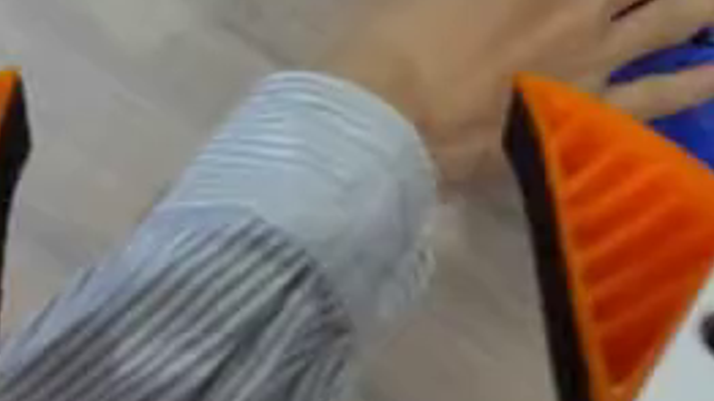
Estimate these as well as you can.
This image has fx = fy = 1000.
1. how far is the point at [276, 216] from the point at [459, 309] in real life
My estimate is 9.0 in.
2. how far is the point at [276, 353] from the point at [671, 69] in real life
My estimate is 7.7 in.
3. how far is the point at [126, 61] from the point at [219, 265] in real life
My estimate is 9.3 in.
4. Measure how much further back the point at [546, 4] is relative to the point at [276, 353].
It's 3.6 in deeper.
5. which is nearer, the point at [219, 265] or the point at [126, 61]
The point at [219, 265], I think.
